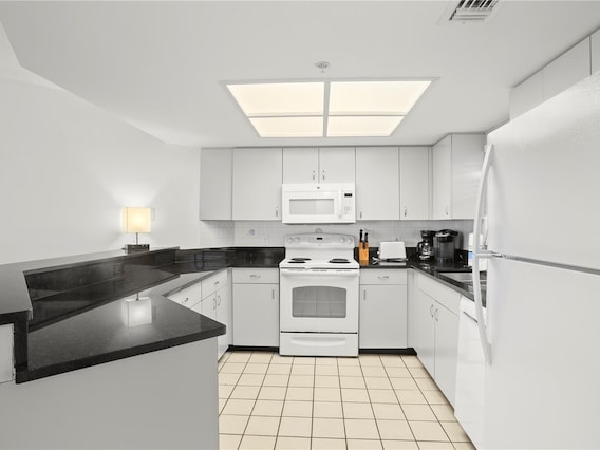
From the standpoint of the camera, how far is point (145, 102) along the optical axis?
236 cm

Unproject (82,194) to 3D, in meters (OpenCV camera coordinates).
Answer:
(-1.91, -0.27, 3.01)

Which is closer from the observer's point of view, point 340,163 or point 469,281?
point 469,281

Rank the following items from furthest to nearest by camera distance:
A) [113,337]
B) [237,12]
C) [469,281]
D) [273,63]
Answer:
[469,281], [273,63], [237,12], [113,337]

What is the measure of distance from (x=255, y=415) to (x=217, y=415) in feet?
4.23

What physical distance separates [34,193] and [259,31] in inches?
89.6

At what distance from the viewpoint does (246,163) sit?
12.3 feet

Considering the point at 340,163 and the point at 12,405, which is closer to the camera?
the point at 12,405

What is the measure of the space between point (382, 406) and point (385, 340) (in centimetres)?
99

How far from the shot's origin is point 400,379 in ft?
9.35

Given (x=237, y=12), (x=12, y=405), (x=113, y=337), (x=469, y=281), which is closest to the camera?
(x=12, y=405)

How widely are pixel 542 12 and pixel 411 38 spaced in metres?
0.50

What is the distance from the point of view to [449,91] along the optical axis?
7.06 feet

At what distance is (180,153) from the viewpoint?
3.81 meters

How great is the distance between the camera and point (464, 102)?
2364 mm

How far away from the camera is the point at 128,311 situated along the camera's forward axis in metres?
1.48

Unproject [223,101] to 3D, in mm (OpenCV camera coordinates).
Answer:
(-528, -850, 2354)

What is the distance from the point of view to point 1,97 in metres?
2.42

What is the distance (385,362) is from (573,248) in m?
2.66

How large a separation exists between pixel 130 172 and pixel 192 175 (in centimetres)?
65

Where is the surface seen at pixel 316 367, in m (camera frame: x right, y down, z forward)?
(0.15, 1.30, 3.13)

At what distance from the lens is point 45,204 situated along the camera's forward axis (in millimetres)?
2718

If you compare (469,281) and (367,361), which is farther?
(367,361)
